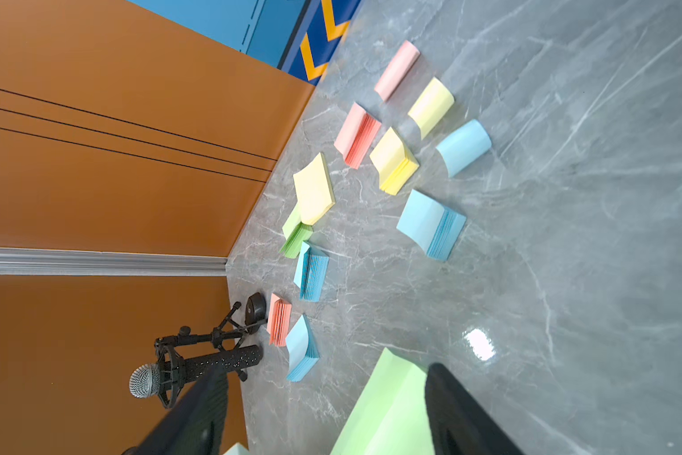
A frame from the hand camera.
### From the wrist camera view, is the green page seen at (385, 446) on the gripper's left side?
no

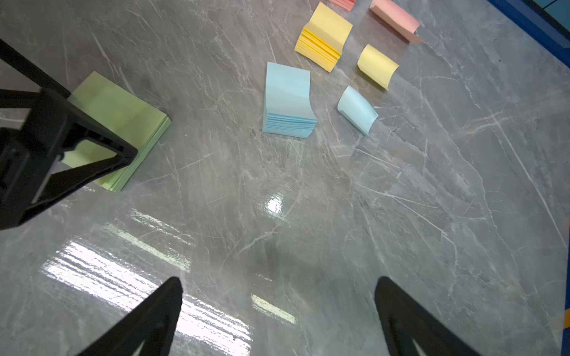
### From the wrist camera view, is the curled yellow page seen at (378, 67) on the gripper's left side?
no

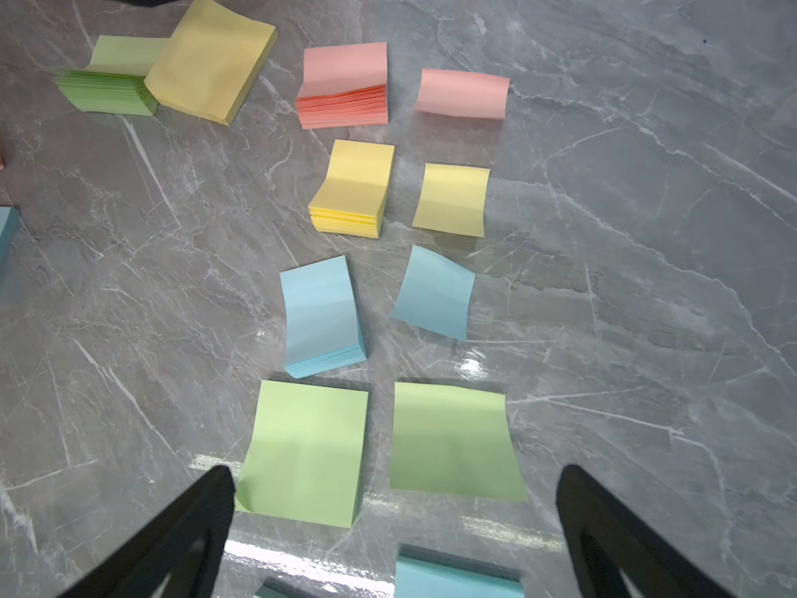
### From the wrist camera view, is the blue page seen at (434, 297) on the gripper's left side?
no

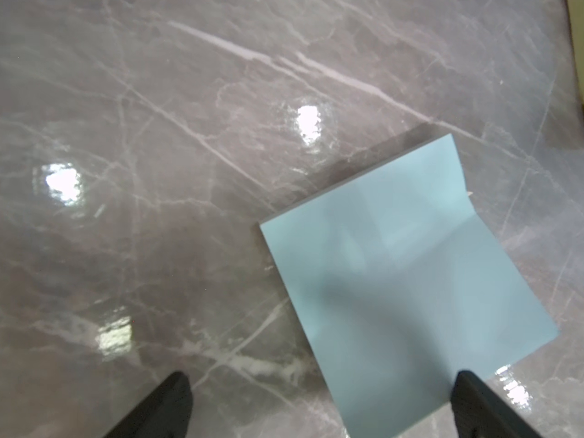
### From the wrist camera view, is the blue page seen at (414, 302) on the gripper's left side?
no

